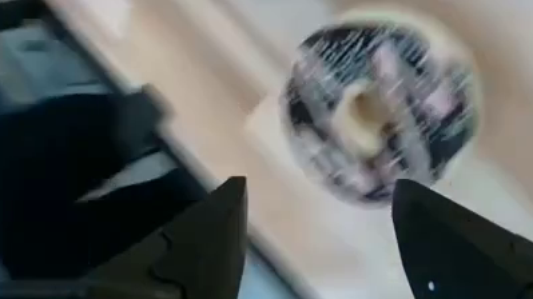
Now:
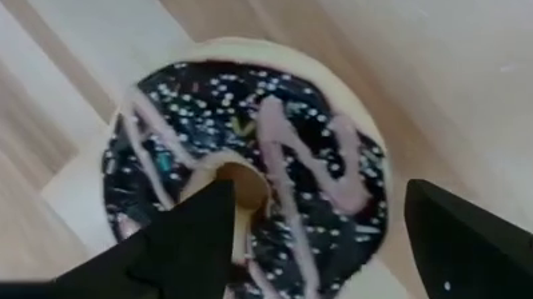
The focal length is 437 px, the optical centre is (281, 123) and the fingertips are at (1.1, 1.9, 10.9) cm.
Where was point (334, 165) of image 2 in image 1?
[430, 83]
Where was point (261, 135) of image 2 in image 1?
[380, 68]
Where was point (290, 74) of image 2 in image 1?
[400, 22]
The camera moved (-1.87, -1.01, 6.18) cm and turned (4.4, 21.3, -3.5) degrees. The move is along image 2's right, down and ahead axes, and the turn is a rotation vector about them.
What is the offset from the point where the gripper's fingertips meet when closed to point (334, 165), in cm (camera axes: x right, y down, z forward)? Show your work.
Match in image 1: (430, 83)
Lens distortion: small
Corrected for the turn = (430, 83) rotated by (-4.4, -21.3, 3.5) degrees = (263, 122)
Parallax in x = 263 − 334 = -71 px
Pixels from centre = 263 − 281 = -18 px
Depth = (focal length × move right − pixels from centre × move ahead) / parallax = (437 × (-1.87) − (-18) × 6.18) / (-71) = (-817.19 − (-111.24)) / (-71) = -705.95 / (-71) = 9.9 cm
Right of the camera = (x − centre x) × depth / focal length = (334 − 281) × 9.9 / 437 = 1.2 cm
Down from the camera = (y − centre y) × depth / focal length = (165 − 123) × 9.9 / 437 = 1.0 cm
From the fingertips = (right, down, depth) − fingertips = (1.2, 1.0, 9.9) − (1.1, 1.9, 10.9) = (0.1, -0.9, -1.0) cm
Between the fingers? maybe
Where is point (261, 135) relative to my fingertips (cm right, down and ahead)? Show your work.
Match in image 1: (380, 68)
Lens distortion: small
Corrected for the turn = (380, 68) rotated by (-4.4, -21.3, 3.5) degrees = (217, 104)
Parallax in x = 217 − 261 = -44 px
Pixels from centre = 217 − 281 = -64 px
Depth = (focal length × move right − pixels from centre × move ahead) / parallax = (437 × (-1.87) − (-64) × 6.18) / (-44) = (-817.19 − (-395.52)) / (-44) = -421.67 / (-44) = 9.6 cm
Right of the camera = (x − centre x) × depth / focal length = (261 − 281) × 9.6 / 437 = -0.4 cm
Down from the camera = (y − centre y) × depth / focal length = (135 − 123) × 9.6 / 437 = 0.3 cm
From the fingertips = (right, down, depth) − fingertips = (-0.4, 0.3, 9.6) − (1.1, 1.9, 10.9) = (-1.5, -1.6, -1.3) cm
Between the fingers? no
